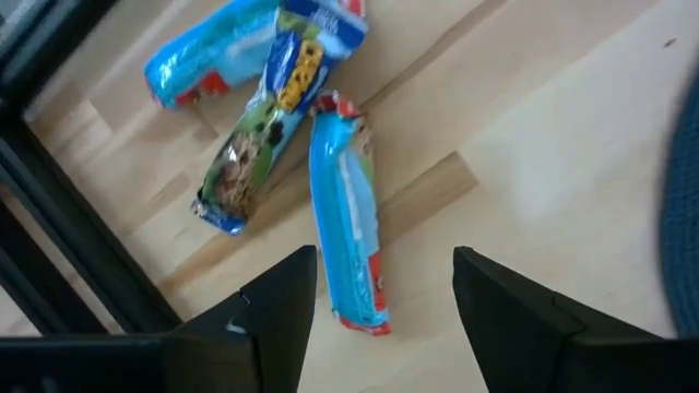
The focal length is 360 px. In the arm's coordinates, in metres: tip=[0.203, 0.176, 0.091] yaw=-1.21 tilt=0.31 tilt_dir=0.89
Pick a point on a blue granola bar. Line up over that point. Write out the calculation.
Blue granola bar: pixel (348, 213)
Going straight down, the gripper lands at: (397, 222)
Error right in the image ≈ -0.023 m
Error up in the image ≈ 0.008 m
Image right, in the arm's axes = (cos(yaw), sin(yaw)) = (cos(-1.21), sin(-1.21)) = (0.353, -0.936)
Image up, in the arm's axes = (-sin(yaw), cos(yaw)) = (0.936, 0.353)
Move = error right × image right + error up × image up = -0.023 × (0.353, -0.936) + 0.008 × (0.936, 0.353) = (-0.001, 0.024) m
Target = tip + move = (0.203, 0.176) + (-0.001, 0.024) = (0.202, 0.200) m
Length of the move = √((-0.001)² + 0.024²) = 0.024 m
Lined up already (within 0.02 m)? 0.024 ≥ 0.02, so no
